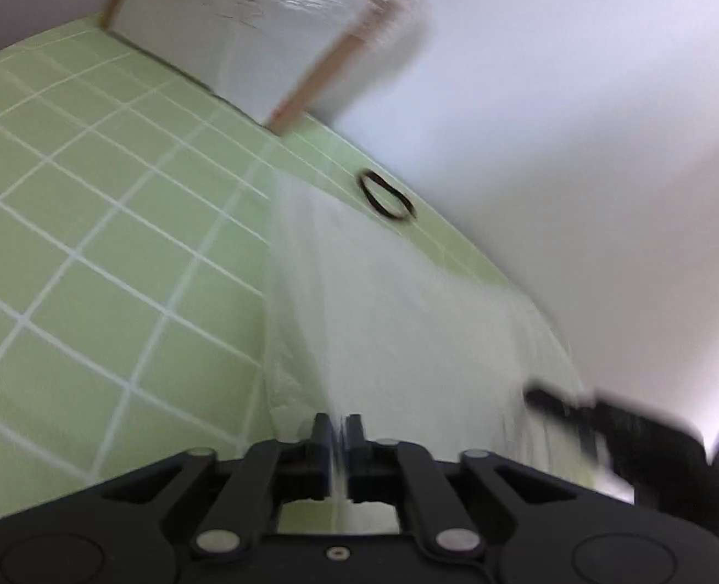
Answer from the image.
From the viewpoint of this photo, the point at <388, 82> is 13.4 in away.
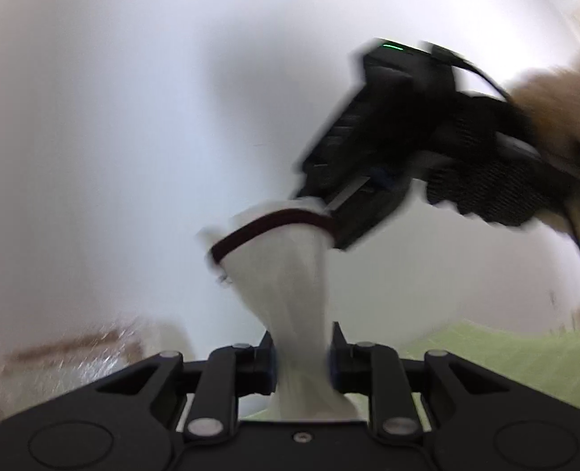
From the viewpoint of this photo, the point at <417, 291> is 20.5 in away.
